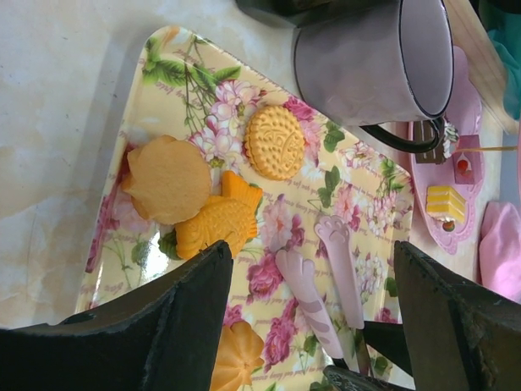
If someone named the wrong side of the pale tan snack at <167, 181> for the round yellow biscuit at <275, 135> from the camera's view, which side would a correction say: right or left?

right

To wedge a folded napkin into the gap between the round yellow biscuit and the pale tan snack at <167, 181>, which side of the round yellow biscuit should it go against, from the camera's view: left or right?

left

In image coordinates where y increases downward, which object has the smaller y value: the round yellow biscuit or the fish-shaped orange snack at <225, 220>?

the round yellow biscuit

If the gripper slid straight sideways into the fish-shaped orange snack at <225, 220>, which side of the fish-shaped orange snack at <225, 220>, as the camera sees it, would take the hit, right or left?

right

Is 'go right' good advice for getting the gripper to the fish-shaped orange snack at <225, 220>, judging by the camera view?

no

